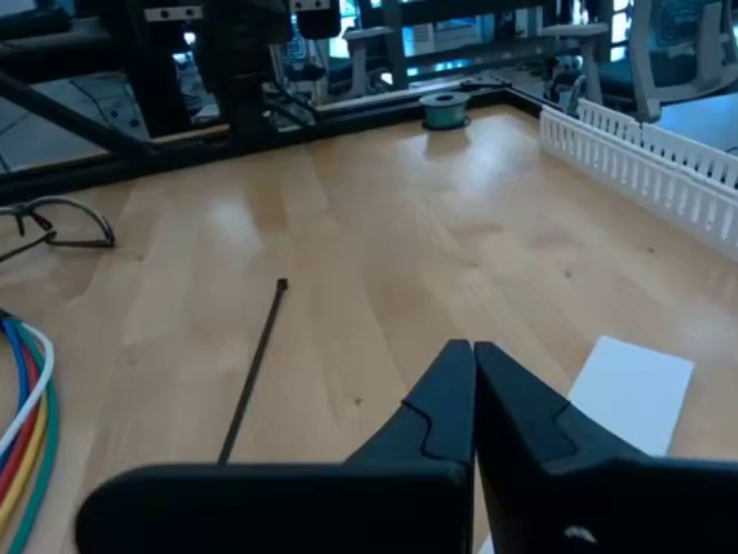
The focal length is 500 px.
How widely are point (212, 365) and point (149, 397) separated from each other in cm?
4.2

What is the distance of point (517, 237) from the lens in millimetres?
434

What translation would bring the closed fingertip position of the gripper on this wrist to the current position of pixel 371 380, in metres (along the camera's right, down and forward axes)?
(-0.018, 0.048, 0.214)

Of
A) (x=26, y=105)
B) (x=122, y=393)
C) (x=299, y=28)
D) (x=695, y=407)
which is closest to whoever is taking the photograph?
(x=695, y=407)

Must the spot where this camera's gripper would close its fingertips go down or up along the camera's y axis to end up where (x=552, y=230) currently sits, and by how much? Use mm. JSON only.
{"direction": "up", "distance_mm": 61}

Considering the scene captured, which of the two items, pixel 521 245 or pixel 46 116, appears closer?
pixel 521 245

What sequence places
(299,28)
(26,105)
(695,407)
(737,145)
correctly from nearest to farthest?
(695,407) → (299,28) → (26,105) → (737,145)

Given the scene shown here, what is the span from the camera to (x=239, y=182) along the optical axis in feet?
2.045

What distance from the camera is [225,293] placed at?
0.416m

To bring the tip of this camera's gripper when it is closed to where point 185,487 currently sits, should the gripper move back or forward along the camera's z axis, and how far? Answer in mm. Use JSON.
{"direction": "back", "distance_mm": 71}

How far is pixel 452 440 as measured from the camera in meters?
0.063

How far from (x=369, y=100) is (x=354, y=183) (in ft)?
0.837

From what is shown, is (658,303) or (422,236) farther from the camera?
(422,236)

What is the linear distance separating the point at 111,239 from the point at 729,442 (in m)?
0.522

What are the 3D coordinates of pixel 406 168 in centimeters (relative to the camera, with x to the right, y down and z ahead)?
(4.6, -12.9, 59.3)

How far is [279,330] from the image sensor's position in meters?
0.373

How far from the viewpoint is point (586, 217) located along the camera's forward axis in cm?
44.3

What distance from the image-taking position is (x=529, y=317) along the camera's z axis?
13.73 inches

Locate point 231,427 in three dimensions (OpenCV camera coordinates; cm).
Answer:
(-8.1, 8.9, 30.3)

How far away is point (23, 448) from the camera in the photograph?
0.300 m

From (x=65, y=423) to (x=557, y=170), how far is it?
49.6 centimetres

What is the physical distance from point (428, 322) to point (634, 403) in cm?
14.7

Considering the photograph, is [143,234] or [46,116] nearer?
[143,234]

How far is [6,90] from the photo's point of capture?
0.617 m

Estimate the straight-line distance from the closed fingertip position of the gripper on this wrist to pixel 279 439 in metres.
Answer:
0.213

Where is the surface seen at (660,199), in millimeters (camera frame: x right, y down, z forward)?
(258, -69, 418)

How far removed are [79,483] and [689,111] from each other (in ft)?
11.657
